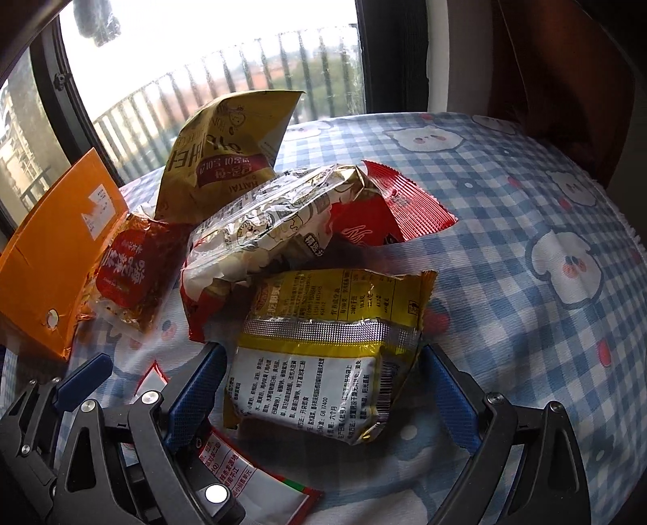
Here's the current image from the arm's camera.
[request] Checking: how far is point (327, 387) from point (375, 164)?
A) 15.2 centimeters B) 7.7 centimeters C) 10.8 centimeters
[reply] A
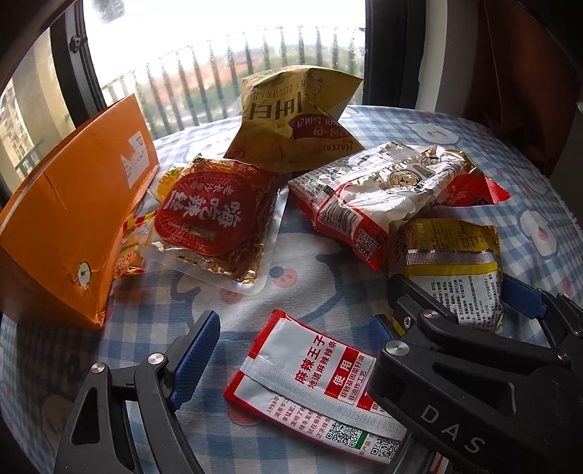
[request] Checking: how far is point (414, 335) from point (338, 176)?
A) 56.0 centimeters B) 18.7 centimeters C) 32.4 centimeters D) 10.8 centimeters
[reply] D
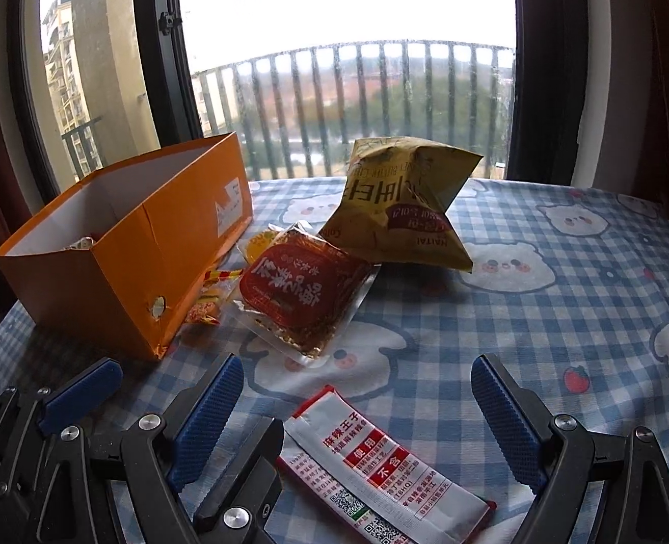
[request] Checking: how far is point (248, 369) from point (511, 66)?
A) 67.1 centimeters B) 20.5 centimeters C) 30.5 centimeters D) 45.2 centimeters
[reply] A
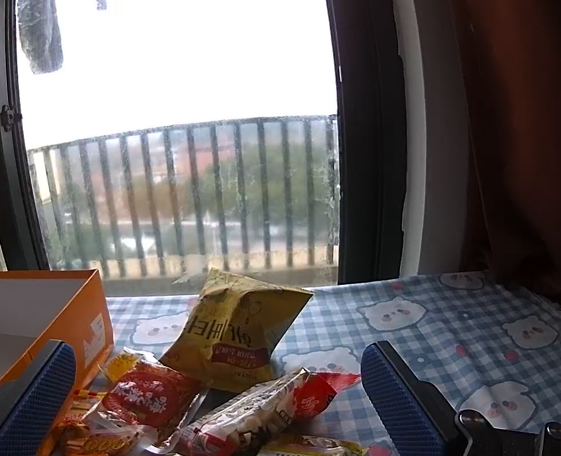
[request] Checking: how far is point (99, 230) from point (169, 328)?
A) 140.6 centimeters B) 60.1 centimeters C) 39.3 centimeters D) 92.0 centimeters
[reply] C
